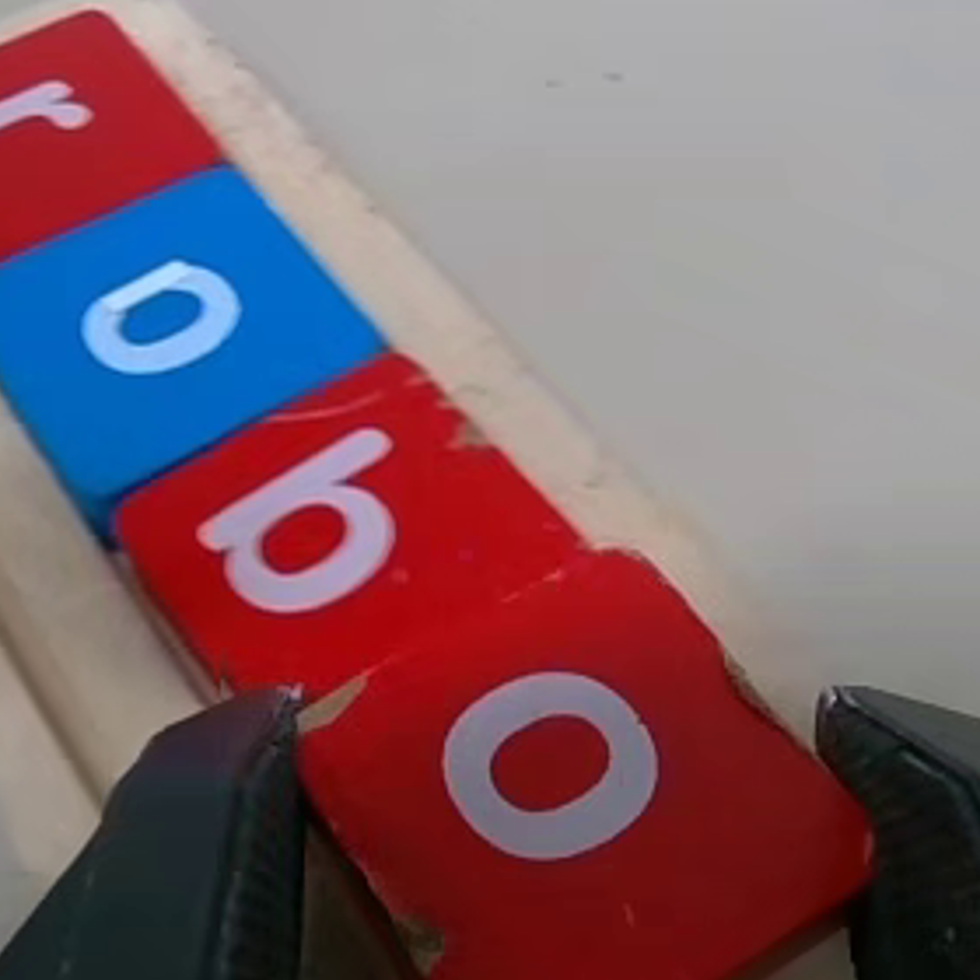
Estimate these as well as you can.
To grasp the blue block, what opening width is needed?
I'd put it at 3.2 cm.
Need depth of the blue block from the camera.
Roughly 12.9 cm.
